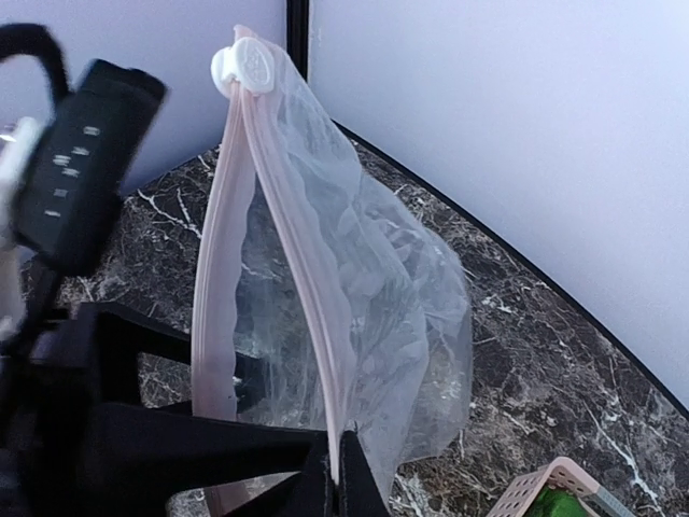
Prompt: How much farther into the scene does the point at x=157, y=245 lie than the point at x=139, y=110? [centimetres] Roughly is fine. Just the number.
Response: 40

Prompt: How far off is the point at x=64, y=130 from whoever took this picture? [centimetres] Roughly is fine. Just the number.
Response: 6

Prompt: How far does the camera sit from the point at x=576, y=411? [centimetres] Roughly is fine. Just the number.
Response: 36

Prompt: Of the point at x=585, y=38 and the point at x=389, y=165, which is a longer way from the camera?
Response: point at x=389, y=165

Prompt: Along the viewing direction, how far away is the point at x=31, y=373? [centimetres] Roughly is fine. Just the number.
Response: 7

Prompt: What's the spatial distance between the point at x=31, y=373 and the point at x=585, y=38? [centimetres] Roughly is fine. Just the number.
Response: 50

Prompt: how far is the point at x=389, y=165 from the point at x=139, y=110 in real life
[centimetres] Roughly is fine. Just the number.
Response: 55

